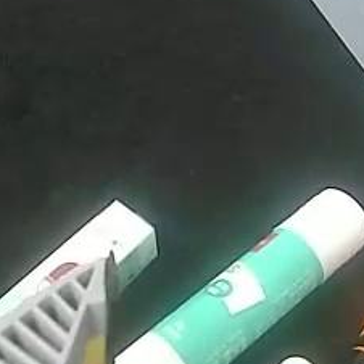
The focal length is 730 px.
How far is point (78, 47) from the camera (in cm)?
28.0
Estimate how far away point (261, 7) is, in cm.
29.1
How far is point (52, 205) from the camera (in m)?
0.235
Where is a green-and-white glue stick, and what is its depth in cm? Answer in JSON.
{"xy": [244, 301], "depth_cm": 19.7}
